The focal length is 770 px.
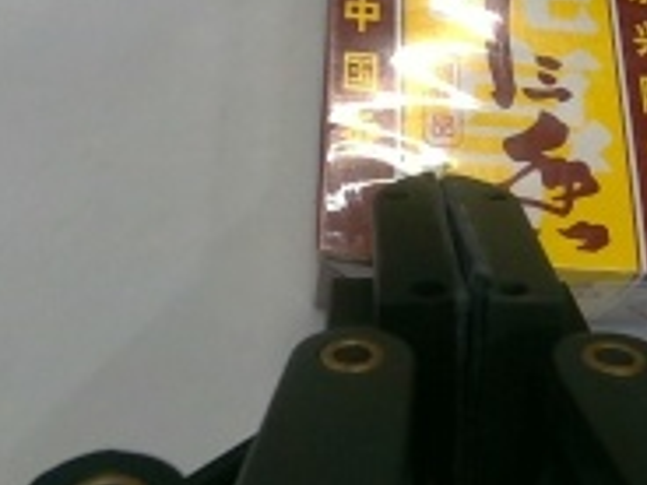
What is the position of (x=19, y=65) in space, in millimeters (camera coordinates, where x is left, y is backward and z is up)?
(54, -142, 32)

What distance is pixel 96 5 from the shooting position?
14.7 centimetres

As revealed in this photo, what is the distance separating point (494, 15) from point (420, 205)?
0.040 m

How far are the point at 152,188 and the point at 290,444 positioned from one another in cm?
8.0

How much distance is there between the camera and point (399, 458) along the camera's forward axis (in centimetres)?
6.0

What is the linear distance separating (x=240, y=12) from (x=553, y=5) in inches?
2.38

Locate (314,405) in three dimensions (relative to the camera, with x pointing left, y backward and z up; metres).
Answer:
(0.001, -0.066, -0.014)

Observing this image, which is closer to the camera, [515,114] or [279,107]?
[515,114]

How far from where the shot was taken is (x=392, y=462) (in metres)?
0.059

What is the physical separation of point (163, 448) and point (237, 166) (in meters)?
0.049

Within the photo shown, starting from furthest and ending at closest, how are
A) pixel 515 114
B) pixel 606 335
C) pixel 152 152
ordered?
1. pixel 152 152
2. pixel 515 114
3. pixel 606 335

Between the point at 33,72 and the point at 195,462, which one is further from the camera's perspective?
the point at 33,72

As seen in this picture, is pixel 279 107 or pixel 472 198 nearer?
pixel 472 198

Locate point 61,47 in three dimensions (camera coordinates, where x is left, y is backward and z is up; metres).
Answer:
(0.047, -0.144, 0.035)

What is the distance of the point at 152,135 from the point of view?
0.450 ft

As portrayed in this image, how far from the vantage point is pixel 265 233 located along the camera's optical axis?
0.131 metres

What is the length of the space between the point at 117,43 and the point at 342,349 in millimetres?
93

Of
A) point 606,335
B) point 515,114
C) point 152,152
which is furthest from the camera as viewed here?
point 152,152

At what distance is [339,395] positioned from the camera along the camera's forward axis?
67 millimetres

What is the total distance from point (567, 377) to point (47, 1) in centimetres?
12.2

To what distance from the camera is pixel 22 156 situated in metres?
0.135

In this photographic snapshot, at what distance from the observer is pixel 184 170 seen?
135 millimetres

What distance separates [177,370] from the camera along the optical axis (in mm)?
121
